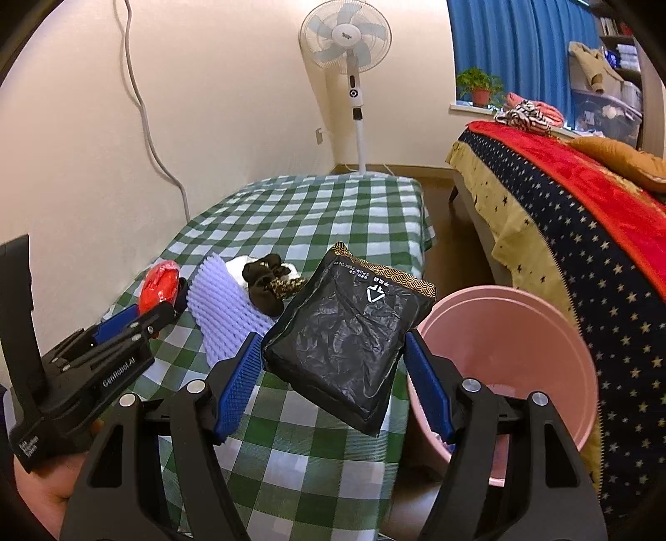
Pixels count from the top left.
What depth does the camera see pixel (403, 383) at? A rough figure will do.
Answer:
20 centimetres.
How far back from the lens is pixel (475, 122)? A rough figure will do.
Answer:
80 centimetres.
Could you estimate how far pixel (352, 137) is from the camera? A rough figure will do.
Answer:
143 centimetres.
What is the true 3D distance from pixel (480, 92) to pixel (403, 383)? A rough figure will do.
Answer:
189 centimetres.
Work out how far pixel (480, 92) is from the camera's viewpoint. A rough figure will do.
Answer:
118 centimetres.
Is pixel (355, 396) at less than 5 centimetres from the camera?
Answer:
No.
